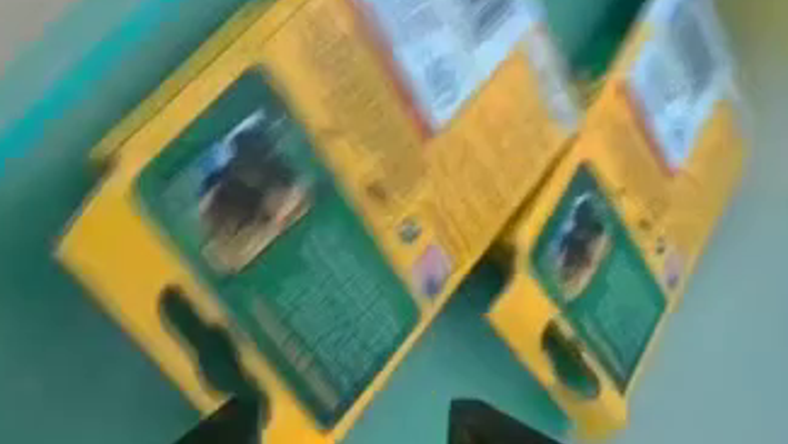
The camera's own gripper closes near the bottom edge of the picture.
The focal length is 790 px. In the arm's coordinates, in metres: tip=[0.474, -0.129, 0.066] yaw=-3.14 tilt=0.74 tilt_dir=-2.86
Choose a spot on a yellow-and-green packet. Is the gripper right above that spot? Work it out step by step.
Yellow-and-green packet: at (335, 163)
Going straight down, the gripper lands at: (219, 382)
Error right in the picture ~ 0.025 m
Error up in the picture ~ 0.037 m
Picture right, in the arm's axes = (cos(yaw), sin(yaw)) = (cos(-3.14), sin(-3.14)) = (-1.000, -0.002)
Picture up, in the arm's axes = (-sin(yaw), cos(yaw)) = (0.002, -1.000)
Move = error right * picture right + error up * picture up = 0.025 * (-1.000, -0.002) + 0.037 * (0.002, -1.000) = (-0.025, -0.037) m
Goal = tip + move = (0.474, -0.129) + (-0.025, -0.037) = (0.449, -0.166) m
Length of the move = sqrt((-0.025)**2 + (-0.037)**2) = 0.045 m
Lined up (within 0.02 m)? 0.045 >= 0.02, so no
